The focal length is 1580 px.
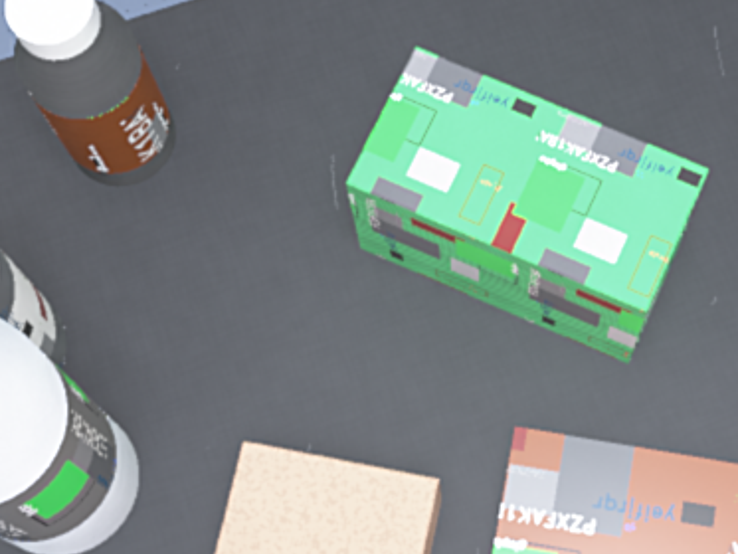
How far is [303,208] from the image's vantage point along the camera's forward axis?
0.673 m

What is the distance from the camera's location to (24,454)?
0.506 m

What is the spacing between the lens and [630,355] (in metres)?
0.630

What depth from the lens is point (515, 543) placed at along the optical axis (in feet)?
2.021

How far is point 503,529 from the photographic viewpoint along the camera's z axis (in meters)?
0.618

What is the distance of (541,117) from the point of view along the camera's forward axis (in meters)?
0.595
